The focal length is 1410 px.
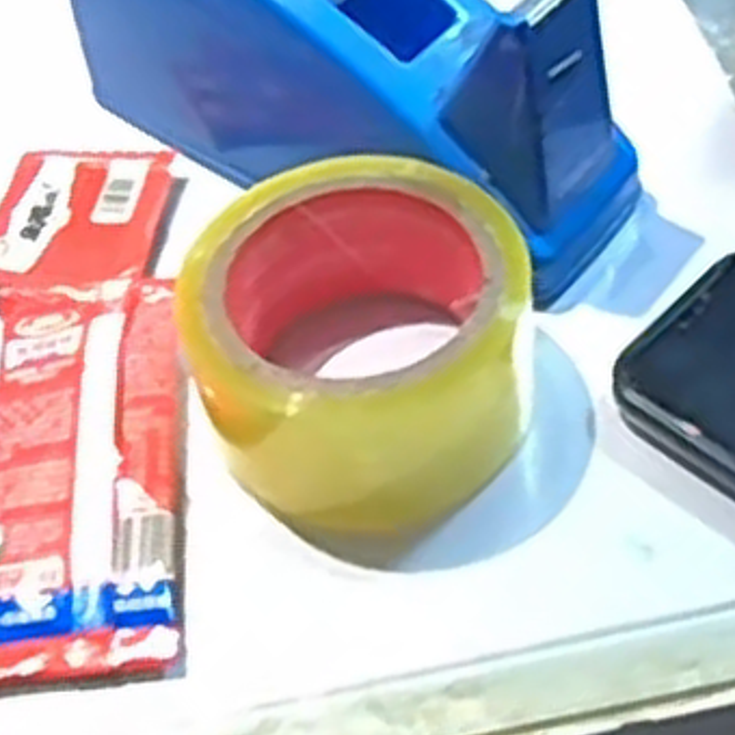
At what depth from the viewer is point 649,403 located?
41.9 centimetres

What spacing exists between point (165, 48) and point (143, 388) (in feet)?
0.496

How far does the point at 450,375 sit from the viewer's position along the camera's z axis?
0.392 meters

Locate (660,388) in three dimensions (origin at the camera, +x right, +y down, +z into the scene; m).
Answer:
(0.087, 0.006, 0.419)

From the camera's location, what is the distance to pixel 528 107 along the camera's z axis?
0.415 meters

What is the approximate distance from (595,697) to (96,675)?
133 mm

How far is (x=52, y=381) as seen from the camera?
444 mm

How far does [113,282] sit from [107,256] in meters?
0.016

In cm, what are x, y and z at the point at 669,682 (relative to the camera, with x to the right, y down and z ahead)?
(7.9, 8.1, 37.8)

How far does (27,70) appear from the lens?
0.564 m

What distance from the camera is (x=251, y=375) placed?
390 mm

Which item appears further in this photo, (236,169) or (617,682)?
(236,169)

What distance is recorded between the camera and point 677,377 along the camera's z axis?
42.1 centimetres

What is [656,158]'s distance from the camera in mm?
527

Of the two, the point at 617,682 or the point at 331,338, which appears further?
the point at 331,338

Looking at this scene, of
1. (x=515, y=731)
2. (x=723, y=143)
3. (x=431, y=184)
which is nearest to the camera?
(x=515, y=731)

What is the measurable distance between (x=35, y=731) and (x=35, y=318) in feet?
0.455

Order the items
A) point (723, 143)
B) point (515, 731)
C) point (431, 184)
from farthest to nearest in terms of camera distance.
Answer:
1. point (723, 143)
2. point (431, 184)
3. point (515, 731)

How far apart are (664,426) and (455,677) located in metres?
0.094

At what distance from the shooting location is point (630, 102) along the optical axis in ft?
1.796

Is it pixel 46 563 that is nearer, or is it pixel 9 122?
pixel 46 563

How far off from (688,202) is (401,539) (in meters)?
0.180

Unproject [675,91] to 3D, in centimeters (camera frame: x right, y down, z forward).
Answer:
(11.9, -10.6, 53.4)
